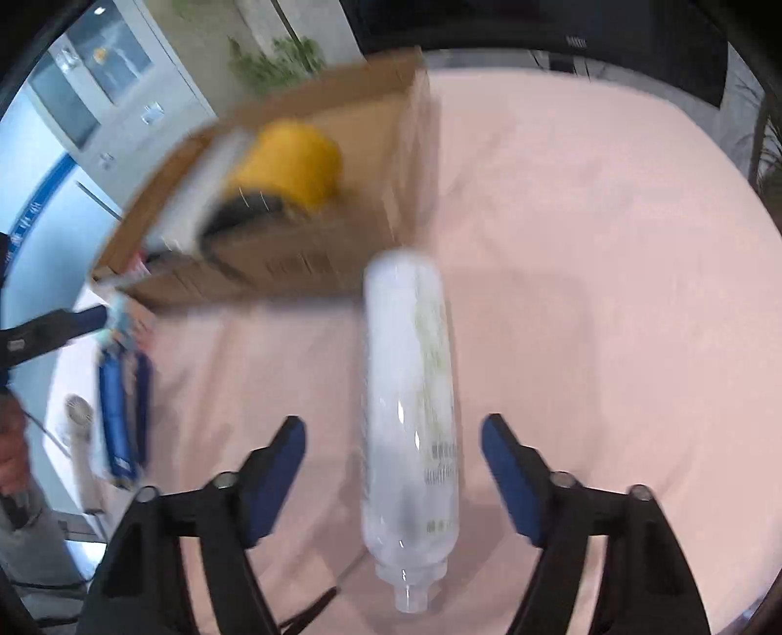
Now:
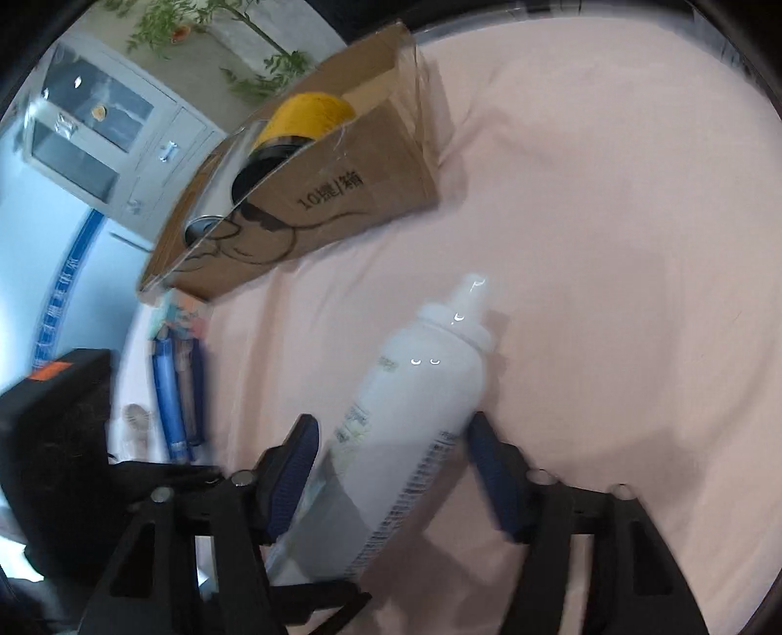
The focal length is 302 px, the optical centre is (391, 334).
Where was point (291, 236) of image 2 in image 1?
[248, 286]
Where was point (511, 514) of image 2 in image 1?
on the gripper
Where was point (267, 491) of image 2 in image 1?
on the gripper
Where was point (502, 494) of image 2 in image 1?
on the gripper
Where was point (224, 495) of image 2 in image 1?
on the gripper
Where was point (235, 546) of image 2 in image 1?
on the gripper
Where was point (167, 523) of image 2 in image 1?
on the gripper
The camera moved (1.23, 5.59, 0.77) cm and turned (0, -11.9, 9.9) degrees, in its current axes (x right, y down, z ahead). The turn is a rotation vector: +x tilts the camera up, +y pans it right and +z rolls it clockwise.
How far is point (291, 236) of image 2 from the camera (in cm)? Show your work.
Match in image 1: (248, 286)
Lens distortion: too large to triangulate
Depth by eye ~ 22.0 cm
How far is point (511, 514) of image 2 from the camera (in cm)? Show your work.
Match in image 1: it moves with the camera, so can't triangulate
Depth by eye ~ 6.6 cm
